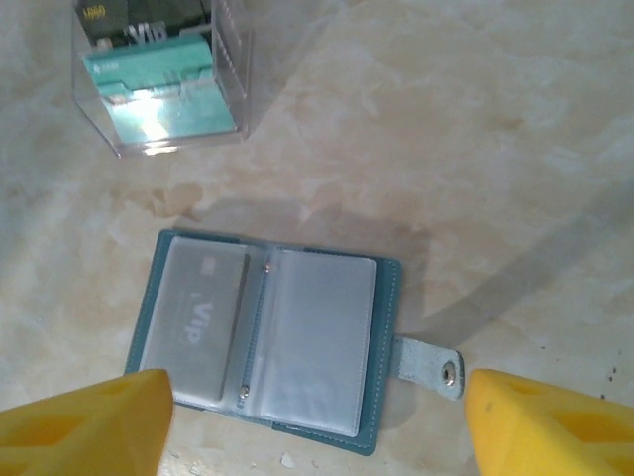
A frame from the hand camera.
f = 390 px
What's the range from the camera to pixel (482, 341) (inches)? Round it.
Roughly 8 inches.

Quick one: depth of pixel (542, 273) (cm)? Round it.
Around 21 centimeters.

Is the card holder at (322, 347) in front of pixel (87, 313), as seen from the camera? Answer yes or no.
yes

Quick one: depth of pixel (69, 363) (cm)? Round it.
The camera is 26 centimeters from pixel (69, 363).

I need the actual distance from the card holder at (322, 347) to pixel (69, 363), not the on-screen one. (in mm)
Roughly 174 millimeters.

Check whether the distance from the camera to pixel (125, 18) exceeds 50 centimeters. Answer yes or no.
no

